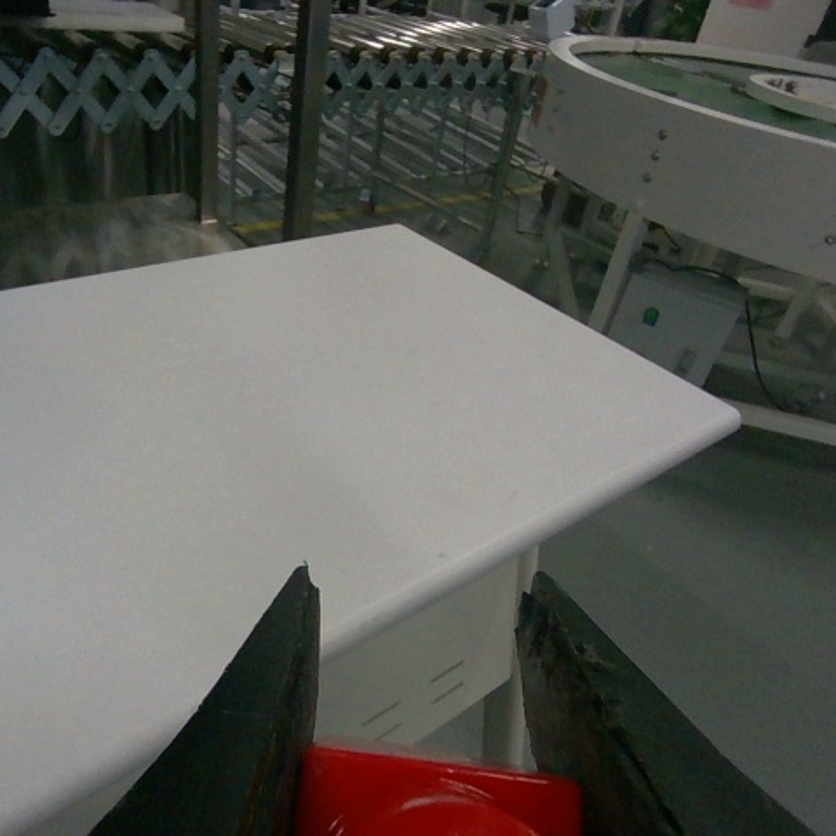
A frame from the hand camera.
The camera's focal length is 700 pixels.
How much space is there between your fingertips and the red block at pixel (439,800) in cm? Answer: About 3.3 cm.
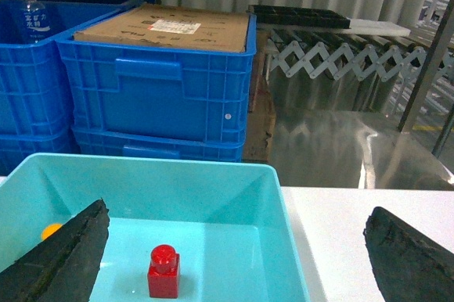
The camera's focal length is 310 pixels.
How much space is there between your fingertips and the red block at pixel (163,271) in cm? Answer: About 25.3 cm.
